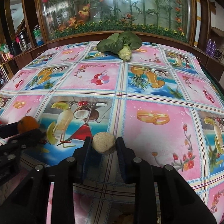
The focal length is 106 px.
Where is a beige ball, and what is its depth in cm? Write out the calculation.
Location: (103, 142)
Edges: (103, 154), (103, 131)
Apparent size = 154 - 131 = 23 px
Actual size ~ 2.6 cm
Distance = focal length * actual size / apparent size = 106 * 2.6 / 23 = 12.0 cm
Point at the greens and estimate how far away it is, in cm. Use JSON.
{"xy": [119, 43], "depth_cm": 25.1}
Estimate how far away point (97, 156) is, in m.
0.119
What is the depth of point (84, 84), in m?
0.213
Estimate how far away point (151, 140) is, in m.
0.125
